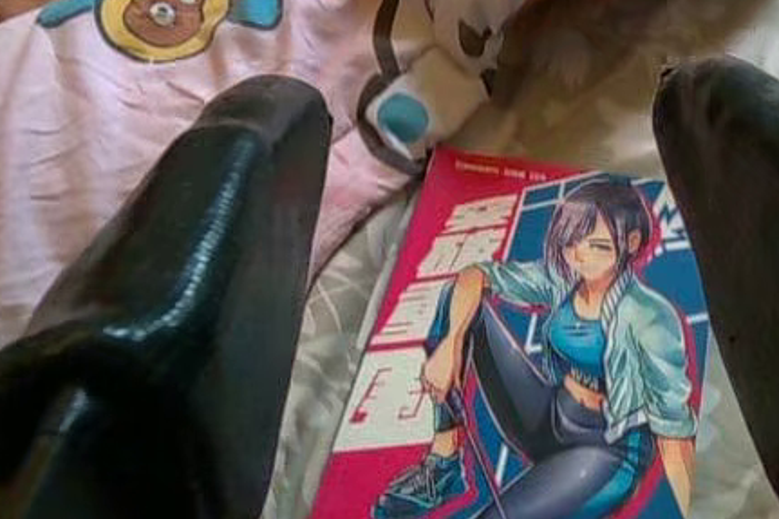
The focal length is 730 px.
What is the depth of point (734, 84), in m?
0.081
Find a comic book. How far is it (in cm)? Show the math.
Location: (519, 424)
Endpoints: (361, 358), (697, 409)
Size in the image = sqrt((697 - 361)**2 + (409 - 358)**2) = 340 px
True size ~ 14.1 cm
Distance = focal length * true size / size in the image = 730 * 14.1 / 340 = 30.3 cm
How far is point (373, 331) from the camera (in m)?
0.321
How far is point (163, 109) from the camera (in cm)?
36.3
